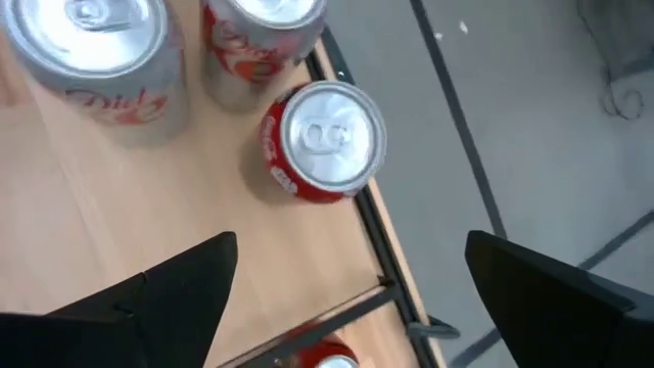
Looking at this photo, what's the depth of the surface at column 496, row 190 (metres)?
roughly 1.61 metres
Is it the surface at column 457, row 259 or the surface at column 568, row 91 that's farther from the camera?
the surface at column 568, row 91
So how far away from us is the surface at column 510, row 53 in this picture (metres)?
roughly 1.70 metres
Find which of the surface at column 518, row 122 and the surface at column 406, row 184 lies farther from the camera.
the surface at column 518, row 122
i need the depth for the surface at column 134, row 305
(in metres)
roughly 0.06 metres
How long would a straight line from the surface at column 510, row 53 to the surface at column 134, row 305 be (metres)?
roughly 2.04 metres
